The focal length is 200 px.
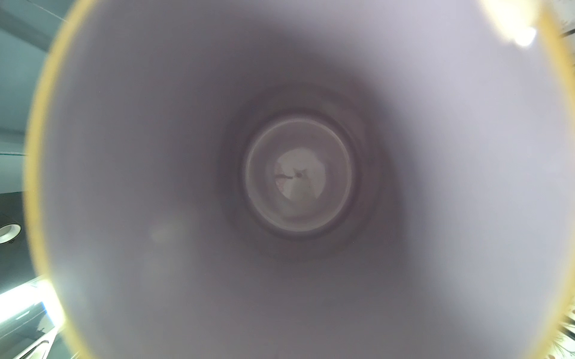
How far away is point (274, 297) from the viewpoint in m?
0.076

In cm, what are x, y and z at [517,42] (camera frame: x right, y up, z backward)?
(4.1, 2.2, -3.6)

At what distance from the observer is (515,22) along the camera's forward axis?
0.123ft

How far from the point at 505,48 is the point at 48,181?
82 millimetres

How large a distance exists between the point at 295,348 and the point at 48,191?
0.065 metres

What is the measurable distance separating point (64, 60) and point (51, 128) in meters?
0.011

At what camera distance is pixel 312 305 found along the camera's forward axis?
0.242 feet

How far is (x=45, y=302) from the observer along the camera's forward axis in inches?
1.28

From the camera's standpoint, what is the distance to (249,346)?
0.057 meters

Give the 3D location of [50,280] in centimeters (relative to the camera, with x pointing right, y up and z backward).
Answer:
(-3.8, -1.6, -3.3)

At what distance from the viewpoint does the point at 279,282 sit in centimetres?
8.3

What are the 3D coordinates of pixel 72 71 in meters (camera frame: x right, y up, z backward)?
(-0.037, 0.017, -0.035)

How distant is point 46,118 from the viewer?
33 mm

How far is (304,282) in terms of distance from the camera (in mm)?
85

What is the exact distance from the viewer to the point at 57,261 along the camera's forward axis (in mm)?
34

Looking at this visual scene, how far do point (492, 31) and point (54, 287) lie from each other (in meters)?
0.085

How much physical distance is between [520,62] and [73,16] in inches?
2.89
